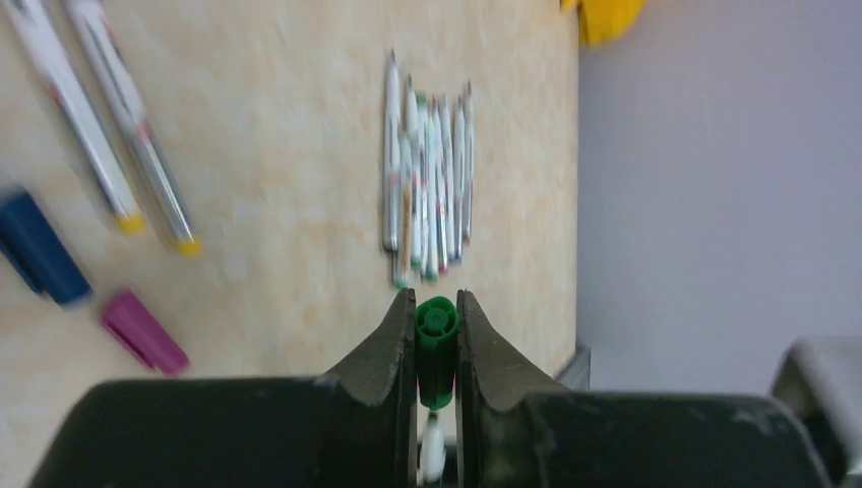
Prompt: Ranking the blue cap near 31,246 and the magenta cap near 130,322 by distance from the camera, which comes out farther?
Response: The magenta cap is the farther one.

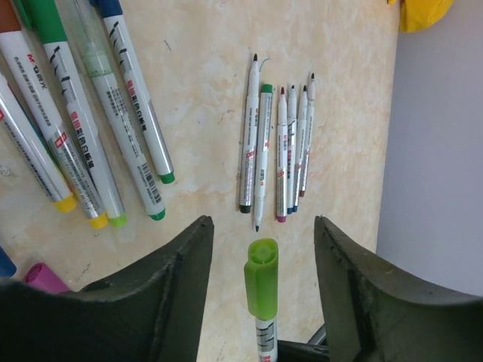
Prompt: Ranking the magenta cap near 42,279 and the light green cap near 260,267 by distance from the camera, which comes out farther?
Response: The magenta cap is the farther one.

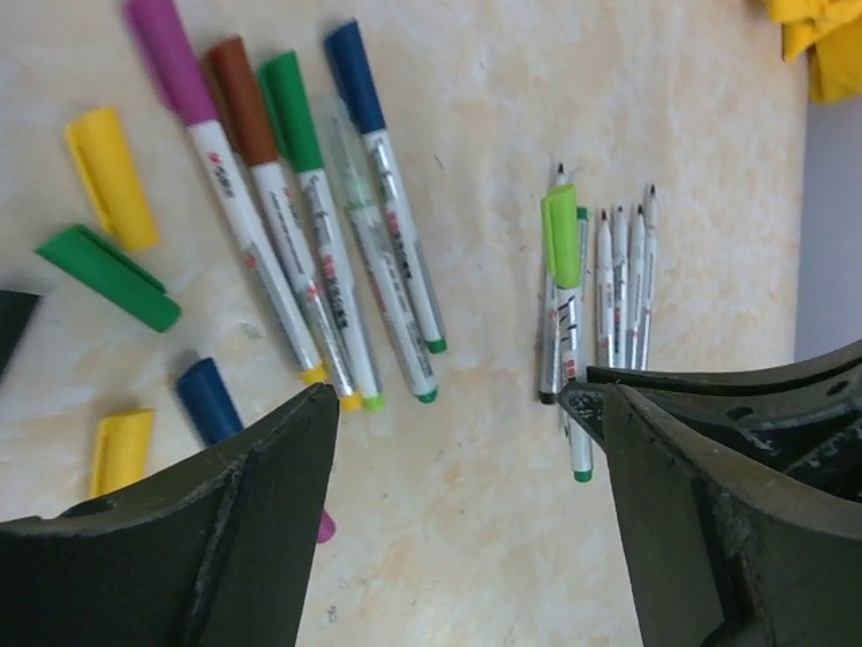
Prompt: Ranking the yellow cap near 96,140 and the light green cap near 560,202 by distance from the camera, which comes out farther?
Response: The light green cap is the farther one.

